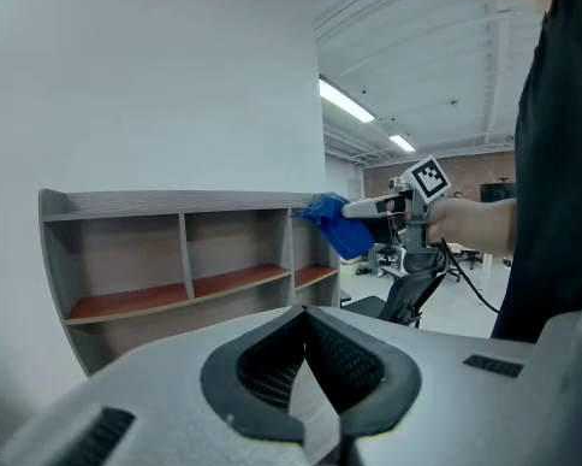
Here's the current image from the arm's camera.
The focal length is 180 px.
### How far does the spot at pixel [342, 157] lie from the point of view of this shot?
434.0cm.

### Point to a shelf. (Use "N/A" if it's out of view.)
[182, 254]

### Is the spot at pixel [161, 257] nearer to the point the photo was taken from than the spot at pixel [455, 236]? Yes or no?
No.

